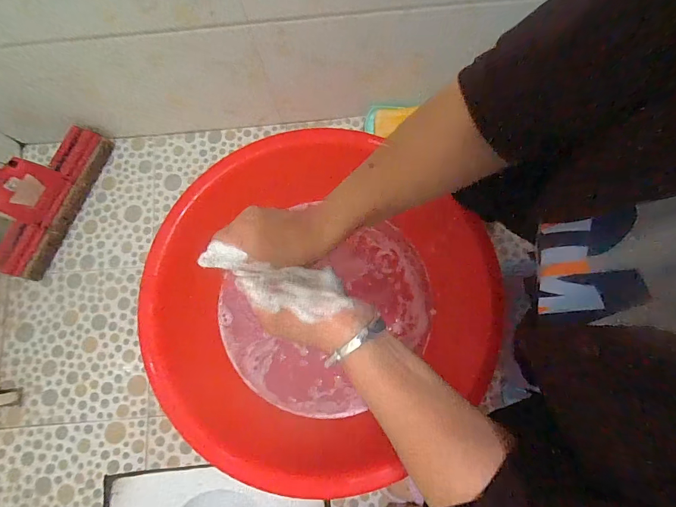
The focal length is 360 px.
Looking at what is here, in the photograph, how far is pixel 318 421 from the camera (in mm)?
632

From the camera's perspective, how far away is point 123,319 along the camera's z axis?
0.73 metres

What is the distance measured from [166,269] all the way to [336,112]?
46.3 cm

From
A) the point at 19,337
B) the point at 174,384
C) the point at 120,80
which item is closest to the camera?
the point at 174,384

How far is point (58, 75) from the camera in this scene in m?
0.61

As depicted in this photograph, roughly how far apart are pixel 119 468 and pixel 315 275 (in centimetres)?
63.5

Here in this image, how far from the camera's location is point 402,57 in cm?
62.5

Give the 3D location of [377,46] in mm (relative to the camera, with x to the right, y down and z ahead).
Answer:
(66, -348, 599)

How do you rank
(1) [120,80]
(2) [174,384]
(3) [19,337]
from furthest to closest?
(3) [19,337]
(1) [120,80]
(2) [174,384]

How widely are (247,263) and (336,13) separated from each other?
432mm

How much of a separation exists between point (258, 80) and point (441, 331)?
0.58m

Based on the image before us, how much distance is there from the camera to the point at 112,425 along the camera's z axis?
686 millimetres

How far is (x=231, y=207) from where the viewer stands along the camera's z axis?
1.997 ft

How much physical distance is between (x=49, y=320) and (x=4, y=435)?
21.6cm

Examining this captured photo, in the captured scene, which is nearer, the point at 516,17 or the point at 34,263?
the point at 516,17

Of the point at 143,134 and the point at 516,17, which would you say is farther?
the point at 143,134

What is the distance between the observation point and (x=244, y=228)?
12.60 inches

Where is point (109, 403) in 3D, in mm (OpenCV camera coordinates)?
(-441, 288, 694)

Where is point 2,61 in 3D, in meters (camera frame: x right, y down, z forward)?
(-0.531, -0.304, 0.573)

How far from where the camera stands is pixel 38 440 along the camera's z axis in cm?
67.7

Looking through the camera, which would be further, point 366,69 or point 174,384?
point 366,69

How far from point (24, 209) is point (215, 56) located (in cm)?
44.8

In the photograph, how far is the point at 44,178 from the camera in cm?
67.1
